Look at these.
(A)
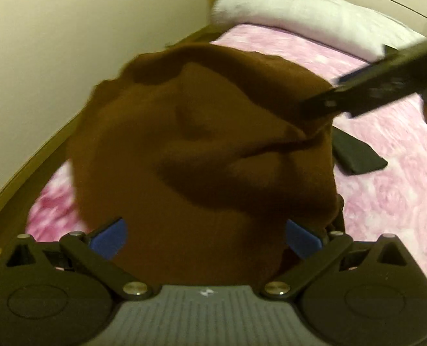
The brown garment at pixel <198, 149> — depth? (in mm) Somewhere near 207 mm.
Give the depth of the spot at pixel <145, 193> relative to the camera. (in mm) Somewhere near 219 mm.
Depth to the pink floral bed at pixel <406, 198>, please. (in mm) It's 304 mm away.
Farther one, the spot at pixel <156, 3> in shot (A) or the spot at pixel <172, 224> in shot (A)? Looks like the spot at pixel <156, 3> in shot (A).
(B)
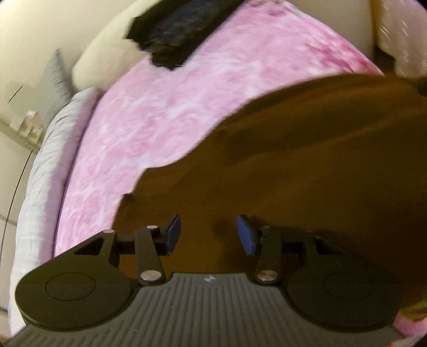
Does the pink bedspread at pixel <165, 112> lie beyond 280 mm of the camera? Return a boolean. True
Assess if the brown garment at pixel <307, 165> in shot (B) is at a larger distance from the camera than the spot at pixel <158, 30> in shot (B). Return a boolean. False
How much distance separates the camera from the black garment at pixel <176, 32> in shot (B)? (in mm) 427 mm, roughly.
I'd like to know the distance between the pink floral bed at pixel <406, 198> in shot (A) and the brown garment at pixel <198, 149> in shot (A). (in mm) Roughly 352 mm.
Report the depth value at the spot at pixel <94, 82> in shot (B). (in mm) 854 mm from the camera.
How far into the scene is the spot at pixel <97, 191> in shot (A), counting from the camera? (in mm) 220 mm.
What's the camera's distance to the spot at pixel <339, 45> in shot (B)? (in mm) It's about 193 mm away.
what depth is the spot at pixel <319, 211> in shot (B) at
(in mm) Estimated at 112 mm.
